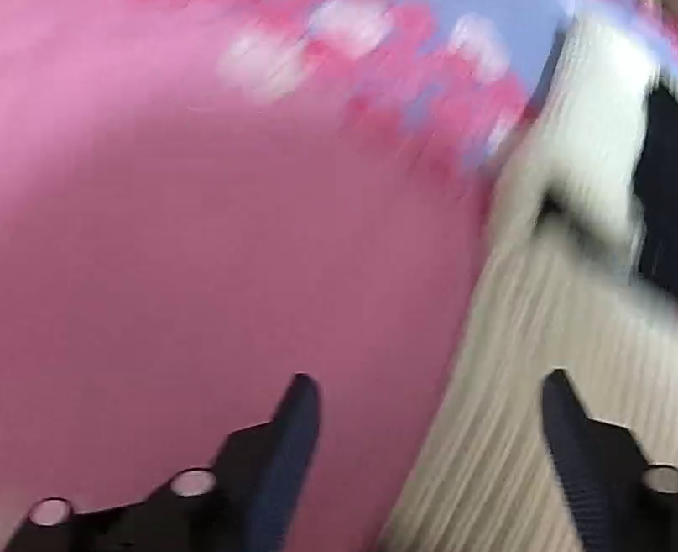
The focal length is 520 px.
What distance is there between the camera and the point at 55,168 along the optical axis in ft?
0.535

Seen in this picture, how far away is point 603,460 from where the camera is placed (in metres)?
0.080

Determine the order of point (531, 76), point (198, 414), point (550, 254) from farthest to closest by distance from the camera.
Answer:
point (531, 76) > point (550, 254) > point (198, 414)

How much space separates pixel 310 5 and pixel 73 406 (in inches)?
8.22

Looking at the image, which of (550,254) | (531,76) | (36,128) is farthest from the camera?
(531,76)

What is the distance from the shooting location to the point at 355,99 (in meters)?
0.214

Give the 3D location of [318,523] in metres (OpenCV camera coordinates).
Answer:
(-0.008, 0.072, 0.139)

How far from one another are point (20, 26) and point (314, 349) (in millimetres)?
194

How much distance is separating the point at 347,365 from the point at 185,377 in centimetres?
5.2

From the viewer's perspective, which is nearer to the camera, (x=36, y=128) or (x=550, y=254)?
(x=36, y=128)

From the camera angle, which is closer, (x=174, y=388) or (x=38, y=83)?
(x=174, y=388)

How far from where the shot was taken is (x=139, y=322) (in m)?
0.151

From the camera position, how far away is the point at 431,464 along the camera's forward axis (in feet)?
0.511

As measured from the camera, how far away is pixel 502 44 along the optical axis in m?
0.267

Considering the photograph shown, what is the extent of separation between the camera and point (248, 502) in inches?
3.03

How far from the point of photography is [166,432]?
14.0 centimetres

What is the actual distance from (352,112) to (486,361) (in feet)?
0.378

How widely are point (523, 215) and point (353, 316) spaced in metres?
0.093

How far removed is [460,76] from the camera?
243 mm

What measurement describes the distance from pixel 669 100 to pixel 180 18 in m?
0.295

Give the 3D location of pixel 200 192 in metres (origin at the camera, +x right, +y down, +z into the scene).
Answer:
(-0.049, -0.028, 0.175)

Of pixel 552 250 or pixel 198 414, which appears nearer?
pixel 198 414

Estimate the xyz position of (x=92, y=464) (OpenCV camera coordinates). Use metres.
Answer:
(-0.072, 0.053, 0.130)
